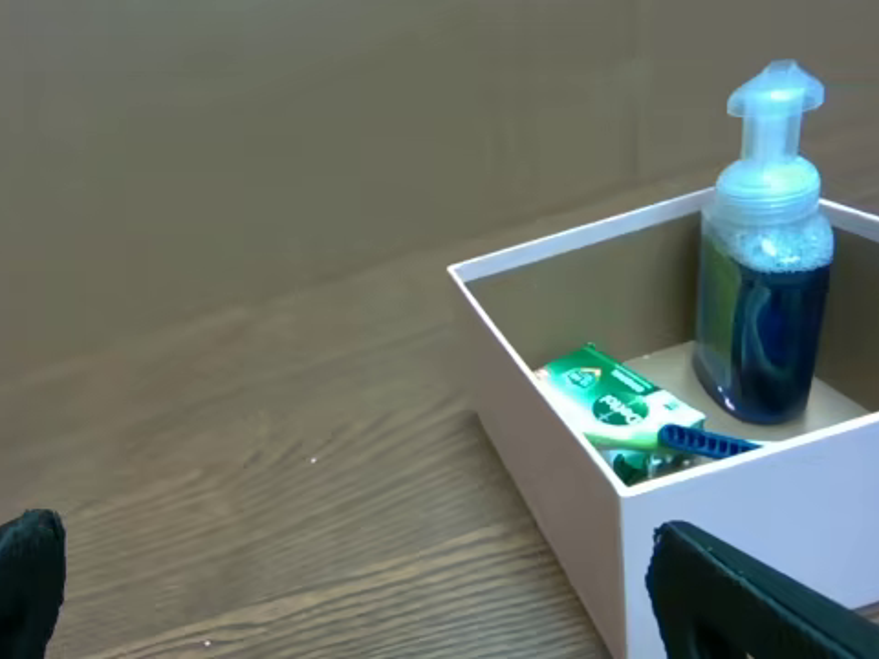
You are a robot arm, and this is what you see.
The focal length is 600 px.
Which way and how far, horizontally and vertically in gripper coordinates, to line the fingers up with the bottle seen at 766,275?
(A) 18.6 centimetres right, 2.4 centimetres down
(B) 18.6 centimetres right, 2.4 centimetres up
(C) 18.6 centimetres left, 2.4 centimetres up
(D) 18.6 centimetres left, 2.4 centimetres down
(A) 18.6 centimetres right, 2.4 centimetres down

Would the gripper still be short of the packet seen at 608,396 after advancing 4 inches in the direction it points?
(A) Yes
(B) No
(A) Yes

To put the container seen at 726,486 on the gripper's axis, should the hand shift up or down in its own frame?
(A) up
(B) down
(B) down

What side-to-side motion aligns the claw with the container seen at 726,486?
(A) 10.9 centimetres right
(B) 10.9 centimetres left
(A) 10.9 centimetres right

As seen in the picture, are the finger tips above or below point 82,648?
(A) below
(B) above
(B) above

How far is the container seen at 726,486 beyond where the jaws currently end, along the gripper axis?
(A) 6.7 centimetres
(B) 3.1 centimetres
(A) 6.7 centimetres

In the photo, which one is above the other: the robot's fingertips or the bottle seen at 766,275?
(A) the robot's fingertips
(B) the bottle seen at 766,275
(B) the bottle seen at 766,275

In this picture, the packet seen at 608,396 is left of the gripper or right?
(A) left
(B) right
(B) right

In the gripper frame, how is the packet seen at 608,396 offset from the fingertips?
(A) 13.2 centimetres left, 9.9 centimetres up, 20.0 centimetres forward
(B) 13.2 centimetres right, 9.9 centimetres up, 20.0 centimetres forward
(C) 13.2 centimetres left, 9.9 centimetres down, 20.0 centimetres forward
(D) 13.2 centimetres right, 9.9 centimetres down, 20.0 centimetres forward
(D) 13.2 centimetres right, 9.9 centimetres down, 20.0 centimetres forward

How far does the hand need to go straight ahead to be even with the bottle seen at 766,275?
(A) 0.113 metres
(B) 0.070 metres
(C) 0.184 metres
(C) 0.184 metres

